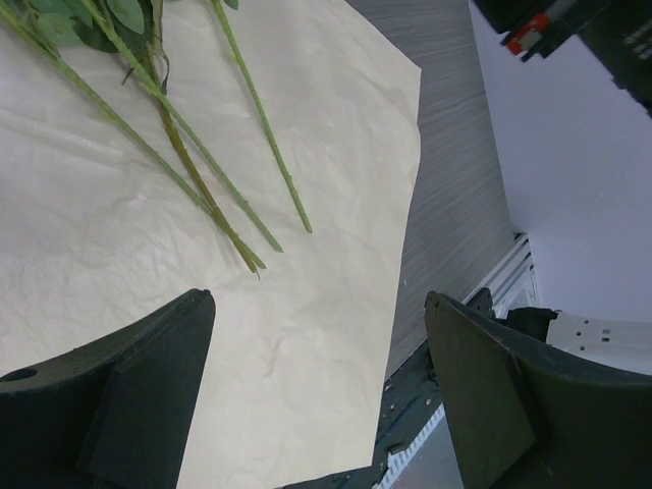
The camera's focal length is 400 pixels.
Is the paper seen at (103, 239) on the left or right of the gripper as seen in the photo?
left

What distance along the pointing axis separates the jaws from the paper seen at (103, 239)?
0.108 m

